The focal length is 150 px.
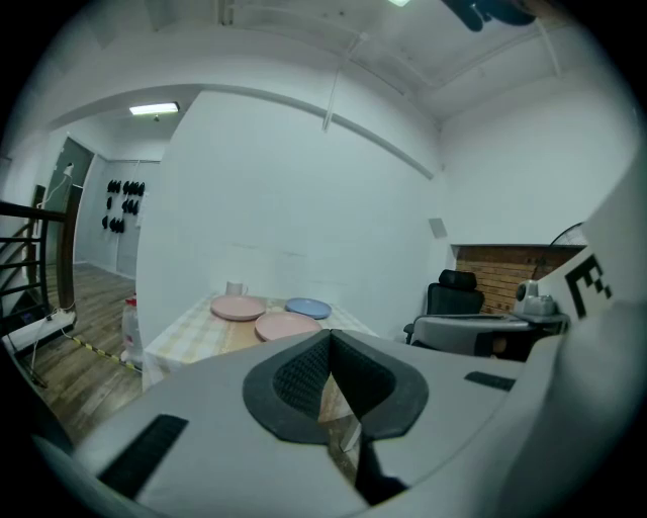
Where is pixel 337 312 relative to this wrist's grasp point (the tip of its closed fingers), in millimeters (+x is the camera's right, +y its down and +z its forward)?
(50, 268, 748)

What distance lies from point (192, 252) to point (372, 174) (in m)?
1.367

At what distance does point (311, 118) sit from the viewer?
91.1 cm

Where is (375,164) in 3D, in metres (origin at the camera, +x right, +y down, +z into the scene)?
(0.402, -0.773, 1.123)

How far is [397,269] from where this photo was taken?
1.250m

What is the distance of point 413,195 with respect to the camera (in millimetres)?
1302

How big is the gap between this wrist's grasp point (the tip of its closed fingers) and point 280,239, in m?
0.852

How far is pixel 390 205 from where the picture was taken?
1191 mm

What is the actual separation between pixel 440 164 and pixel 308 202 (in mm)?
1773

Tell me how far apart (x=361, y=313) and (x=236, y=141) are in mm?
1500

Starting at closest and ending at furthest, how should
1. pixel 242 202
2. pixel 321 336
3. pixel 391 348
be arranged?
1. pixel 391 348
2. pixel 321 336
3. pixel 242 202

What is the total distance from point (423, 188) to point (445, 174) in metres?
0.486

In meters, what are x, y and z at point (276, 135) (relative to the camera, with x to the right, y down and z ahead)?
(-0.341, -0.821, 0.834)

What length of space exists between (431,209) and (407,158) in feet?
1.942

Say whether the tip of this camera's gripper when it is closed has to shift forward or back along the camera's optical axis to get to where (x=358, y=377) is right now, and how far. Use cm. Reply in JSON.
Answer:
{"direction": "back", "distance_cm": 3.7}

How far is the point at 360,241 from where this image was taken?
1096 mm

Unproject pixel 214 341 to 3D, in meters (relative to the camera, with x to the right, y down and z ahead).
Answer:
(-0.336, 0.253, 0.361)

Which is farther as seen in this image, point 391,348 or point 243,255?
point 243,255

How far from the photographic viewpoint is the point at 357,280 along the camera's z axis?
1101mm

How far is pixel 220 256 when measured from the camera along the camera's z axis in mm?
775

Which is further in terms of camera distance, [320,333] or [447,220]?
[447,220]

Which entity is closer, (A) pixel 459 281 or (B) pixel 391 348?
(B) pixel 391 348

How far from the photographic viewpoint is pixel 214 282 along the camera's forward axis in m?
0.764

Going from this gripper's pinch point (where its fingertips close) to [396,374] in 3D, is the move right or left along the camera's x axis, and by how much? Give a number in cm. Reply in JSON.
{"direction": "right", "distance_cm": 2.0}

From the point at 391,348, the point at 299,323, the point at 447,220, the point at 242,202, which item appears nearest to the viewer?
the point at 391,348

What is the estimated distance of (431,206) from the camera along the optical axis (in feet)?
4.640

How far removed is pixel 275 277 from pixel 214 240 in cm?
42.1
